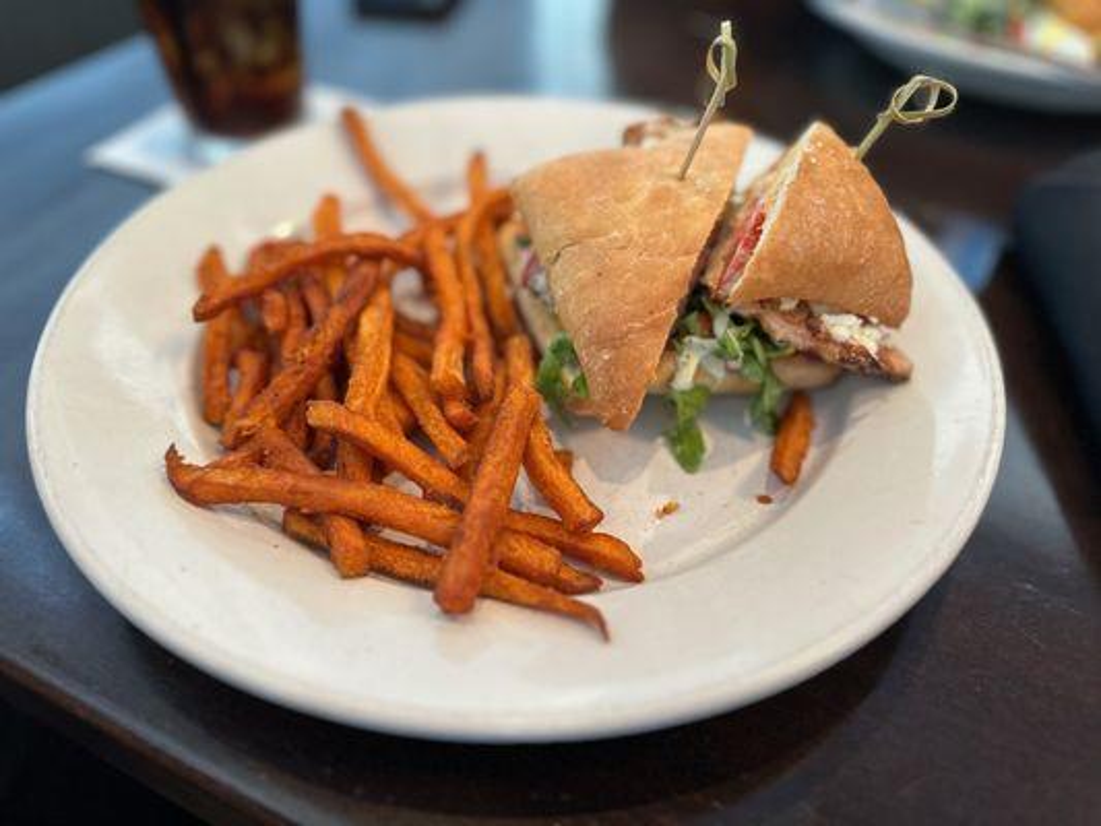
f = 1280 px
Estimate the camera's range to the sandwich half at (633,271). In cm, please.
About 40.2 cm.
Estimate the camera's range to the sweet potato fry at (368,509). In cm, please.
About 34.9 cm.
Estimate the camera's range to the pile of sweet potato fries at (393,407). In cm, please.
About 39.7 cm.
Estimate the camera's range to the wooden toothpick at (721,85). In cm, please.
About 37.7 cm.
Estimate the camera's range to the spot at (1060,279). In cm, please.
About 48.3 cm.
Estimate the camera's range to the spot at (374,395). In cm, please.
About 38.2 cm.
